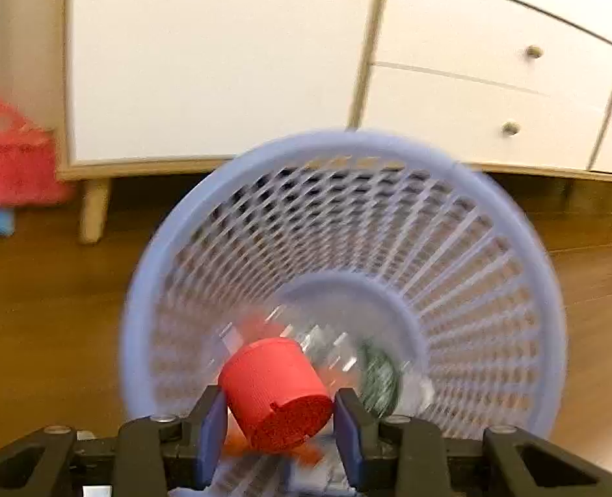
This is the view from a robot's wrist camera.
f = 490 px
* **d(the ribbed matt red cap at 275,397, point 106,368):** 34.8 cm
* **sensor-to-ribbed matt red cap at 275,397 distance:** 15.2 cm
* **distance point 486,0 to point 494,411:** 58.3 cm
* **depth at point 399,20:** 58.0 cm
